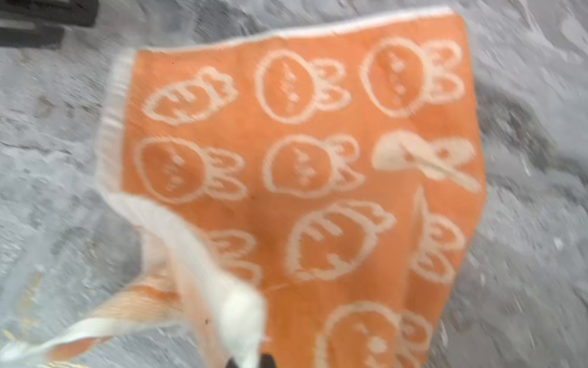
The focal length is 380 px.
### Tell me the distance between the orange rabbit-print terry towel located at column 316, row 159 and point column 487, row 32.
0.176 m

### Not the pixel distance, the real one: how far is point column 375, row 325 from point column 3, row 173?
0.246 m

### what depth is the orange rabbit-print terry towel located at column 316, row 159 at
0.248 m

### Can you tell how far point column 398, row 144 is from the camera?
0.256 m

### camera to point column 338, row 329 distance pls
0.217 m

